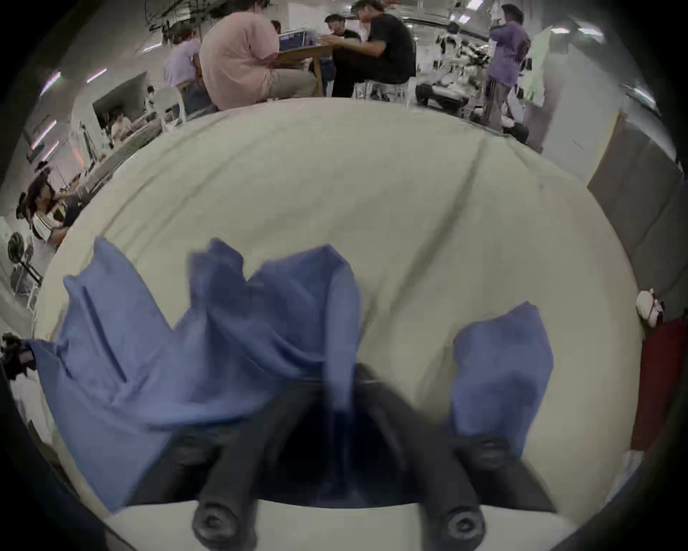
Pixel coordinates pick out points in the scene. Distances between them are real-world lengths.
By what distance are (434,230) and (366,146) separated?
0.169 metres

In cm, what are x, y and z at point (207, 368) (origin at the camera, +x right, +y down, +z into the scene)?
(-7.1, 4.8, 8.4)

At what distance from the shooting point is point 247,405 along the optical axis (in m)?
0.078

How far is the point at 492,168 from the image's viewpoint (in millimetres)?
235

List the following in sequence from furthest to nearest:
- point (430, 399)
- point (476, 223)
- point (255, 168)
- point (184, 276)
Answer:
1. point (255, 168)
2. point (476, 223)
3. point (184, 276)
4. point (430, 399)

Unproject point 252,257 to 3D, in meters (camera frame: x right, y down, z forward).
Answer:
(-0.070, -0.014, 0.147)

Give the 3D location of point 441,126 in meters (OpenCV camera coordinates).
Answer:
(0.209, -0.320, 0.327)

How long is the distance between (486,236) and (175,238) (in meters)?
0.308

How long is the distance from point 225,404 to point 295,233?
129 mm

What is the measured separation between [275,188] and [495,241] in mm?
223

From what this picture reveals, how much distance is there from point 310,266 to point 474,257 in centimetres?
13.0

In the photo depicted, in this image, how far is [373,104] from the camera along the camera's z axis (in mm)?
409

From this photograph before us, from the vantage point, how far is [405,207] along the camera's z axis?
0.173 meters

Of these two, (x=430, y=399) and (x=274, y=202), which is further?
(x=274, y=202)

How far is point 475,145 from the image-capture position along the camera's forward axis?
28.1 centimetres

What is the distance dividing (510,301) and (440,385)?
0.092 m

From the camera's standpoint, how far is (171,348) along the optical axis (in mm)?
90

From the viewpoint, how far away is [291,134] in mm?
281

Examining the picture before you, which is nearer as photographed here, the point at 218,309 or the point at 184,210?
the point at 218,309

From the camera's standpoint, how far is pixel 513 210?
0.180 m

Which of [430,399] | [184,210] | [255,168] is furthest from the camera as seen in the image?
[255,168]

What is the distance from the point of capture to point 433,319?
0.120 metres

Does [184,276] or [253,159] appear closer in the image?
[184,276]
